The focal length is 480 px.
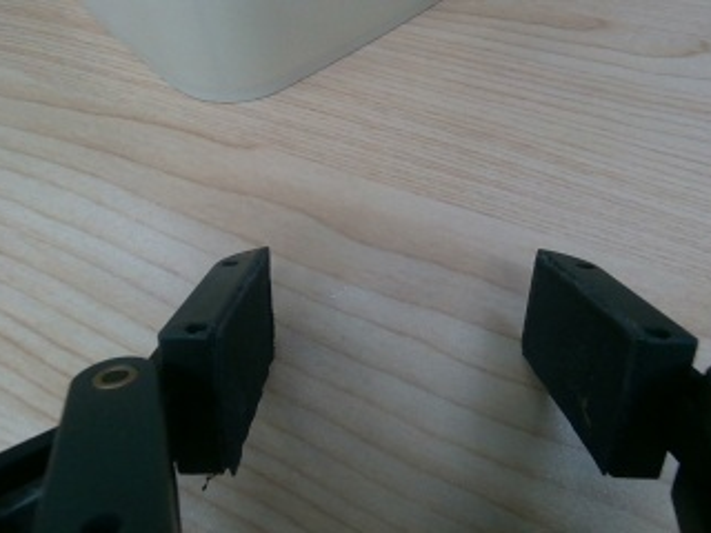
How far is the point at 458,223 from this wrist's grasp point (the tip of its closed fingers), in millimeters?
28

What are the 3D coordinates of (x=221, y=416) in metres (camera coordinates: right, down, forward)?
(-0.019, 0.021, 0.067)

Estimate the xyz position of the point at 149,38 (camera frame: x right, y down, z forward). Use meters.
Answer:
(-0.059, -0.065, 0.137)

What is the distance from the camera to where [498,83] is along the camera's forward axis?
0.496 feet

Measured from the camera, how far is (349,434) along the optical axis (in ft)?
0.32

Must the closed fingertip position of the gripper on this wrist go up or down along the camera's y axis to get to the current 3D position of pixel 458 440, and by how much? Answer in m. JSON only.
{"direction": "down", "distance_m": 0.029}

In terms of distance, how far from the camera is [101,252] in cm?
12.0

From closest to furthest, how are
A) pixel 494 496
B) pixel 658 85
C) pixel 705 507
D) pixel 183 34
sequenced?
pixel 705 507, pixel 494 496, pixel 183 34, pixel 658 85

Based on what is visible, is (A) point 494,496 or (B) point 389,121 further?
(B) point 389,121

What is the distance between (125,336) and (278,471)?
0.05m

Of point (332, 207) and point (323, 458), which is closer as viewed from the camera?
point (323, 458)

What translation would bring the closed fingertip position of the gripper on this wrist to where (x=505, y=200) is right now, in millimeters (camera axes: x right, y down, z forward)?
(32, -24, 16)

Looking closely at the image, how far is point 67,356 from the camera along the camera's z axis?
0.11 metres

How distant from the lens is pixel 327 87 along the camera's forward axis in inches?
5.90

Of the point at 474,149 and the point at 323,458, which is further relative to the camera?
the point at 474,149

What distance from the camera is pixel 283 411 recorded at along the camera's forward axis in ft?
0.33

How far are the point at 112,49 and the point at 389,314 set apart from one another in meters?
0.13

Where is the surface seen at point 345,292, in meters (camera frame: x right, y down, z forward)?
(-0.002, 0.006, 0.115)

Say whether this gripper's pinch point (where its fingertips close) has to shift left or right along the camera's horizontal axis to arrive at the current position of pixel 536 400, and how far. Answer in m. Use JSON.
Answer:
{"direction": "right", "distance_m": 0.030}

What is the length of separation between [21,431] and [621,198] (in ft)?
0.50

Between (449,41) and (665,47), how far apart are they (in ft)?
0.23

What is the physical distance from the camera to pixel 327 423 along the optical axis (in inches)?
3.93

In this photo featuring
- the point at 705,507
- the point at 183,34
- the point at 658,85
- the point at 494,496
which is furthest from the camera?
the point at 658,85

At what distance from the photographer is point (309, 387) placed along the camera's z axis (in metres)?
0.10

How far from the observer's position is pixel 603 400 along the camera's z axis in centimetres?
7.1

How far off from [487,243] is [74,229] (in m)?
0.11

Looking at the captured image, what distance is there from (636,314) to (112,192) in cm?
12.5
